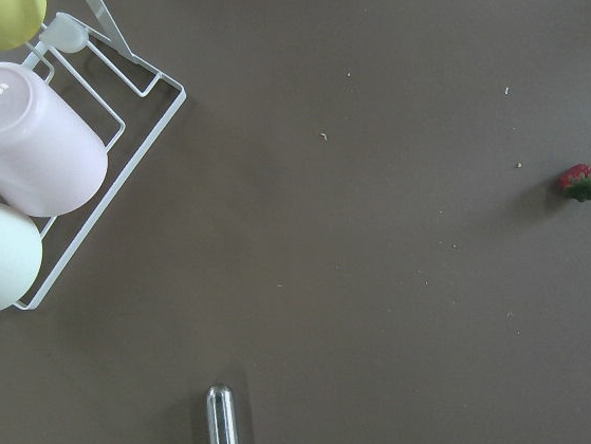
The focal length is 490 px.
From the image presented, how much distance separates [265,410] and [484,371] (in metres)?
0.186

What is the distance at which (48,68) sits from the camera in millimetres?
427

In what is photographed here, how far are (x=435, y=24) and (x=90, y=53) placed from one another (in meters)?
0.317

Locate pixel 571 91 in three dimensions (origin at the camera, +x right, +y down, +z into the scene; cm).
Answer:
(25.6, -12.1, 46.1)

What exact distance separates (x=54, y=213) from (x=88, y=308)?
113 millimetres

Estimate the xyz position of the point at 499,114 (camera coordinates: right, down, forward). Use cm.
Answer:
(18.6, -9.8, 45.3)

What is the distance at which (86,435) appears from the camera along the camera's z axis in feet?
1.272

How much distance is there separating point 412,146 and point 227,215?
0.176 meters

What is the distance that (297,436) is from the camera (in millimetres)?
398

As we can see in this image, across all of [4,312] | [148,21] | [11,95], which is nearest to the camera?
[11,95]

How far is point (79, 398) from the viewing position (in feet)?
1.286

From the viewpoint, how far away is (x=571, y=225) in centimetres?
44.1

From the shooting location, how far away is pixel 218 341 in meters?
0.406

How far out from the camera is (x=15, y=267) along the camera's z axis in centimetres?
30.3

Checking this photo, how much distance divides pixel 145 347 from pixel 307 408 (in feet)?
0.465

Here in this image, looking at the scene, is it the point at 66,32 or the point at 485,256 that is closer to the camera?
the point at 66,32

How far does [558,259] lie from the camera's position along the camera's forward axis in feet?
1.427

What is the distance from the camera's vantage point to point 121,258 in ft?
1.349

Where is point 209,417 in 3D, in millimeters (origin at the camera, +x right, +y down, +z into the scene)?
(-67, 153, 383)

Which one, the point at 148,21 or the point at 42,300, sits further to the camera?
the point at 148,21

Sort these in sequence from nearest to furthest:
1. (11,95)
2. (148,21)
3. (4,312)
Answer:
(11,95) → (4,312) → (148,21)

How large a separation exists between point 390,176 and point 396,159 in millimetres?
17

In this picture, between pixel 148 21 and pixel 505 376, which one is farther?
pixel 148 21
